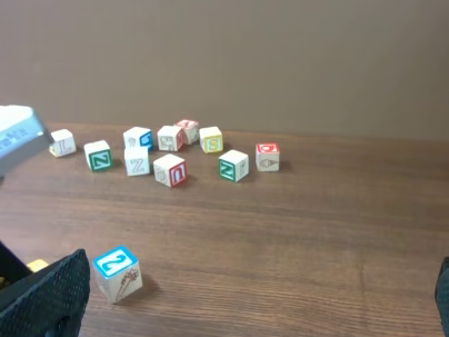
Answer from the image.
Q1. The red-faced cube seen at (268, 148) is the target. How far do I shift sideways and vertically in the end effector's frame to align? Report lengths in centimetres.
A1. Shift 0.5cm to the right and 15.1cm down.

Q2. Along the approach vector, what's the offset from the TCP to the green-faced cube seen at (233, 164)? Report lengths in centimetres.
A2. Roughly 35.1cm.

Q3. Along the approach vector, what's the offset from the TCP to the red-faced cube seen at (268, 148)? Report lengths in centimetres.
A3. Roughly 39.2cm.

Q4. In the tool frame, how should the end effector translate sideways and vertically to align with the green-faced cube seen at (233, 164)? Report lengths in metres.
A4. Shift 0.041m to the left and 0.155m down.

